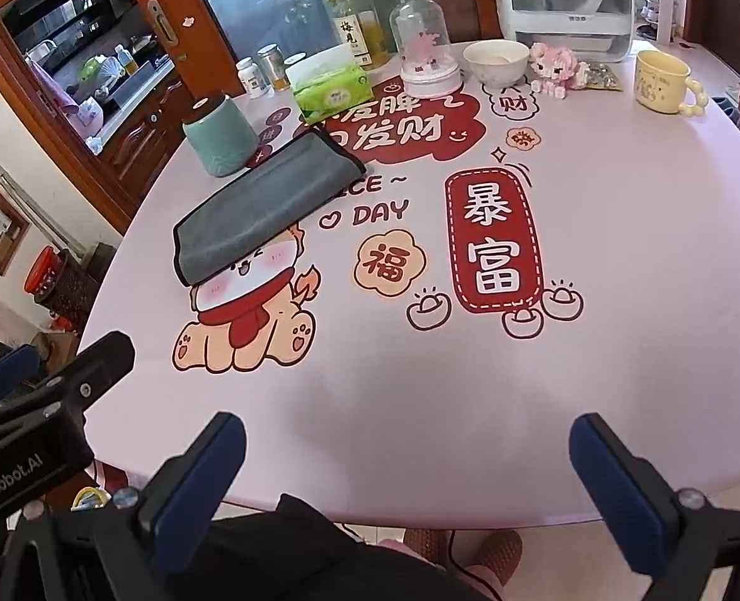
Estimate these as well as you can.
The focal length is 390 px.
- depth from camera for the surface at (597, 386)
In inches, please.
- 11.4 in
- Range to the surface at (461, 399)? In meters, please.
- 0.325 m
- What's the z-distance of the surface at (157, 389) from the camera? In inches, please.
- 17.2 in
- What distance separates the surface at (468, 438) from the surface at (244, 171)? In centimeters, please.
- 56.7 cm
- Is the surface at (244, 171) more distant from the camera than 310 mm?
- yes
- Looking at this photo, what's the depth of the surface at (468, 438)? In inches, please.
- 12.0 in
